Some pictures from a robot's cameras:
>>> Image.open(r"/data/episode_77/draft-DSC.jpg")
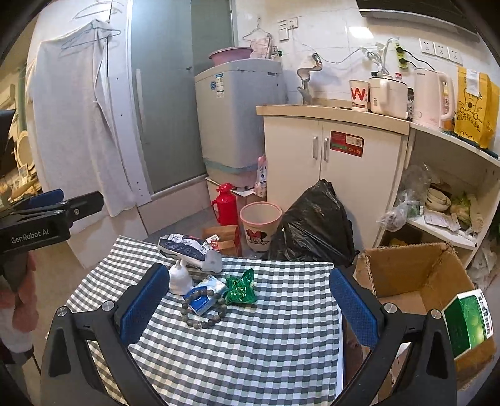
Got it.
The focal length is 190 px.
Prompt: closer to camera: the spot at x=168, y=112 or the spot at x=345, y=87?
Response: the spot at x=345, y=87

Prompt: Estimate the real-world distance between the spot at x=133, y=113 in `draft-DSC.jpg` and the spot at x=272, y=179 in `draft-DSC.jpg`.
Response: ~99.0 centimetres

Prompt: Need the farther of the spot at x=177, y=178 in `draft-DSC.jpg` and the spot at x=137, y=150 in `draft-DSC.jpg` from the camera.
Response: the spot at x=177, y=178 in `draft-DSC.jpg`

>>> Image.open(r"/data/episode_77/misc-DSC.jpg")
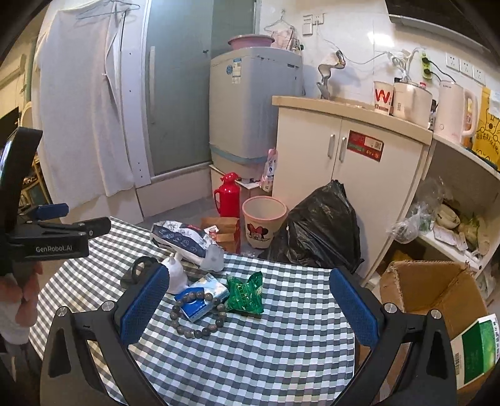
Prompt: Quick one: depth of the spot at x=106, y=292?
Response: ~25.3 centimetres

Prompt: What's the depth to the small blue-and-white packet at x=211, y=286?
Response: ~26.5 centimetres

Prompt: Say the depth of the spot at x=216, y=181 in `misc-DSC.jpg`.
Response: ~140.5 centimetres

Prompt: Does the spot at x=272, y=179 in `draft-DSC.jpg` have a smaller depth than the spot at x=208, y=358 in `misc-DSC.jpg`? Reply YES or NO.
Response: NO

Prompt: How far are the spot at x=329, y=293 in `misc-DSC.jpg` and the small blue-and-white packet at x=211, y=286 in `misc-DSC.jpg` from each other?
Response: ~19.0 centimetres

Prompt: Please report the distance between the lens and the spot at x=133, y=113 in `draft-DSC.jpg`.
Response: ~96.2 centimetres

